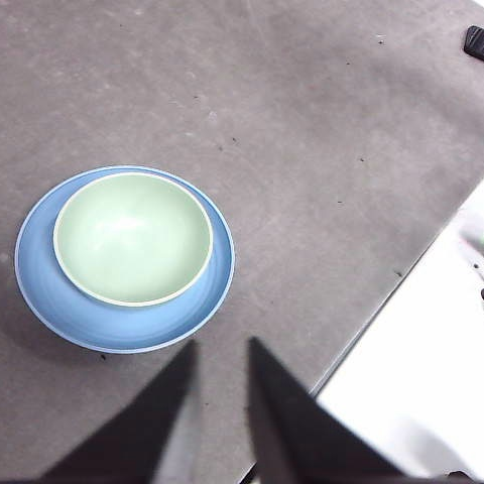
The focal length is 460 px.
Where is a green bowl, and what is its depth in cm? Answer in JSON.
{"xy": [132, 234], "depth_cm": 45.7}
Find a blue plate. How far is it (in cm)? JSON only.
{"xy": [97, 325], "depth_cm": 38.3}
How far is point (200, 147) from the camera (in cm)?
53.9
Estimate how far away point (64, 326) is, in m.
0.37
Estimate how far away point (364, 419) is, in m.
0.41
